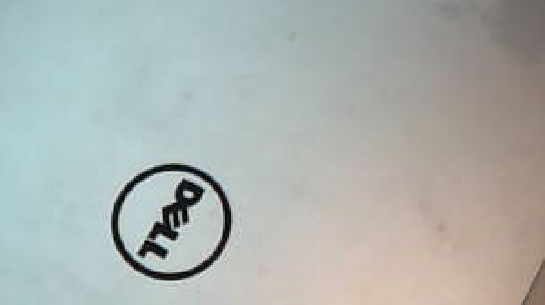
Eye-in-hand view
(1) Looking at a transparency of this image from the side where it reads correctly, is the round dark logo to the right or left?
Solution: left
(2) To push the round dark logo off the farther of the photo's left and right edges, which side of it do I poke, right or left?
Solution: left
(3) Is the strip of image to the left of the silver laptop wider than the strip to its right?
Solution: no
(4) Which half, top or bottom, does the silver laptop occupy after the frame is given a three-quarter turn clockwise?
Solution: bottom
